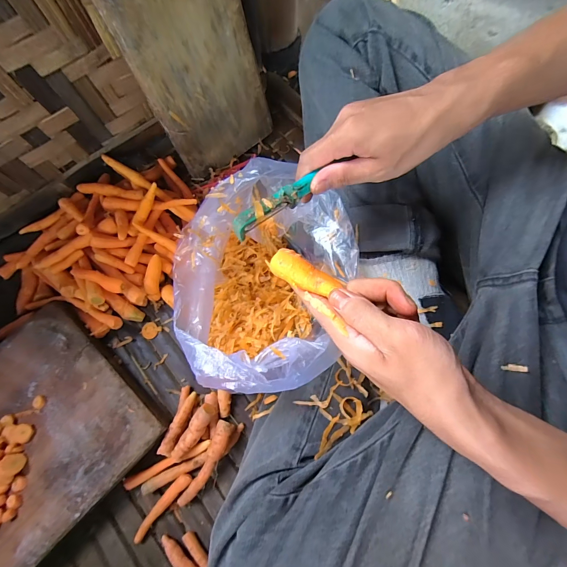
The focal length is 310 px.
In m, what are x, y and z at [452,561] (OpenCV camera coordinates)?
(0.121, 0.200, 0.228)

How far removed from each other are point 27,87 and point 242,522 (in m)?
0.477

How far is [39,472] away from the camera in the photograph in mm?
350

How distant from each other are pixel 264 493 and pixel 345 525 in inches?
2.55

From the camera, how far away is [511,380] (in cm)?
25.1

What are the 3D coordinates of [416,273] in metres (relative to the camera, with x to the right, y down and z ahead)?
(0.142, -0.012, 0.330)

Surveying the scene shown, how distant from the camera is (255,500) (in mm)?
248

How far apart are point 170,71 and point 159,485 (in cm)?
48.5

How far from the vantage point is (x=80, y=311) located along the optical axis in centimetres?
41.0

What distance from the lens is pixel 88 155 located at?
0.431 metres

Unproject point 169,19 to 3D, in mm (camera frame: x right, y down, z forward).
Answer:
(-125, -290, 328)

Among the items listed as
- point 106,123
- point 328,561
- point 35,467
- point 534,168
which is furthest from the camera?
point 106,123

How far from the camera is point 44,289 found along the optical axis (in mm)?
422

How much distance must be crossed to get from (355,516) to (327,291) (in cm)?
16.8

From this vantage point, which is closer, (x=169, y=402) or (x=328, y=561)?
(x=328, y=561)

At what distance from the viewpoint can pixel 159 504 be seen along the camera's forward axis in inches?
13.99

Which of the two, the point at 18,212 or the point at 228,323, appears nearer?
the point at 228,323

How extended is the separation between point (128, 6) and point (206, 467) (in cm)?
49.5

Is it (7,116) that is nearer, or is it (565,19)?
(565,19)

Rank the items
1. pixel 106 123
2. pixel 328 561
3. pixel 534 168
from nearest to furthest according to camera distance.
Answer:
pixel 328 561 → pixel 534 168 → pixel 106 123

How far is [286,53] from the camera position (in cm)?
50.8

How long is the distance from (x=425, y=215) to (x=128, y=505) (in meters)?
0.473

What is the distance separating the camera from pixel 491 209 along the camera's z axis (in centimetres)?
31.0
